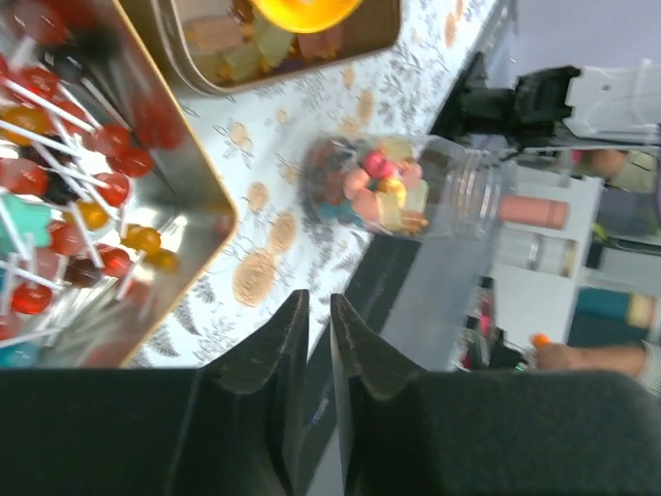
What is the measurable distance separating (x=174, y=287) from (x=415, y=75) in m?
0.366

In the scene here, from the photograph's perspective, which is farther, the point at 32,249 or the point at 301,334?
the point at 32,249

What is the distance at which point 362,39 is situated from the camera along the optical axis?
0.283 metres

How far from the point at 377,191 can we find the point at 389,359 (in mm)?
205

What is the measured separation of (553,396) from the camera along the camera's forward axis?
0.032 metres

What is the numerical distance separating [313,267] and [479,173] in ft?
0.498

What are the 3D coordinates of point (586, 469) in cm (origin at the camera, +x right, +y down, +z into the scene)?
(1.9, 1.5, 2.8)

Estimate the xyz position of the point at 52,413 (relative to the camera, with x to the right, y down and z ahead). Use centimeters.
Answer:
(-2.1, 1.2, 3.1)

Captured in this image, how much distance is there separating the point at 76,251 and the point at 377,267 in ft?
1.056

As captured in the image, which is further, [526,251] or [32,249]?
[526,251]

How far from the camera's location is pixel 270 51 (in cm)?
24.1

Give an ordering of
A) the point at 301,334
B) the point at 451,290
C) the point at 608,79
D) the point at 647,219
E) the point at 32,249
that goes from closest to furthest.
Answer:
the point at 301,334
the point at 32,249
the point at 608,79
the point at 451,290
the point at 647,219

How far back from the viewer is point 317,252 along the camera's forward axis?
346 mm

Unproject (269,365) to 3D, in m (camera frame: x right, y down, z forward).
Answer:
(-0.011, 0.023, 0.081)

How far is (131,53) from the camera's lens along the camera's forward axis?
0.145 meters

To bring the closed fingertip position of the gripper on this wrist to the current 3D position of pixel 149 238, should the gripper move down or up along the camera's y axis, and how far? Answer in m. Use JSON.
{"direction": "up", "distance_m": 0.025}

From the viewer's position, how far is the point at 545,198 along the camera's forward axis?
2.941ft

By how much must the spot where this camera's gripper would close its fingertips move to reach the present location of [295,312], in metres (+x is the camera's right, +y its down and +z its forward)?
(-0.006, 0.000, -0.032)

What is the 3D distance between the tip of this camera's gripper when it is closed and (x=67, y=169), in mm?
108

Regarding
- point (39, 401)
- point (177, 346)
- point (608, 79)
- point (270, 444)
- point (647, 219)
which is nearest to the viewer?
point (39, 401)

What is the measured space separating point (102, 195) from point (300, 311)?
0.367 feet

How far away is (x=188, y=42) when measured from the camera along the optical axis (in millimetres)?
198

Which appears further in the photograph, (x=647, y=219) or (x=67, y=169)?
(x=647, y=219)

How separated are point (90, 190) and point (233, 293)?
12.5cm

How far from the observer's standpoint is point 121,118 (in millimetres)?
182

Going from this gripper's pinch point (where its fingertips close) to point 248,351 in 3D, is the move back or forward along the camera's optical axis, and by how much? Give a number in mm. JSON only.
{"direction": "back", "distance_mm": 61}

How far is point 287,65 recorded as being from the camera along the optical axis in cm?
25.6
